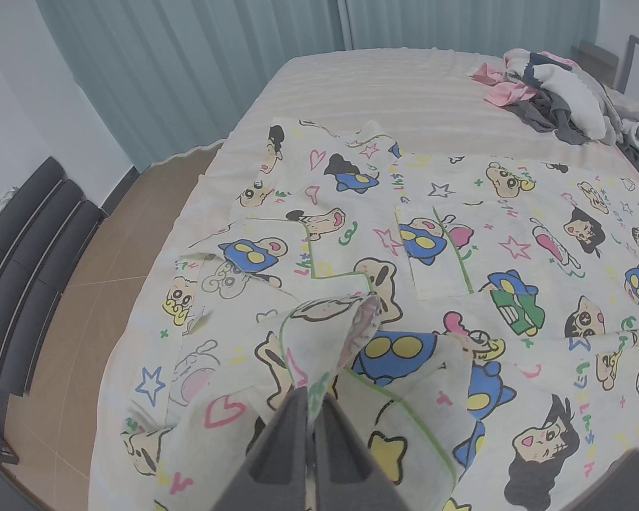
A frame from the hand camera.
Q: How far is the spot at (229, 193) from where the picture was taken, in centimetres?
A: ~27.6 cm.
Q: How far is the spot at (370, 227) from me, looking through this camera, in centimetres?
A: ~17.8 cm.
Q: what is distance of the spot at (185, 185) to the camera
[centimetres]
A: ~122.6 cm.
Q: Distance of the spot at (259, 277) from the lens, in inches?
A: ~6.7 in.
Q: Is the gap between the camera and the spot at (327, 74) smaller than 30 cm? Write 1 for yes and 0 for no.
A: 0
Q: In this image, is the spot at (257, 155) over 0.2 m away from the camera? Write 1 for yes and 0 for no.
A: 1
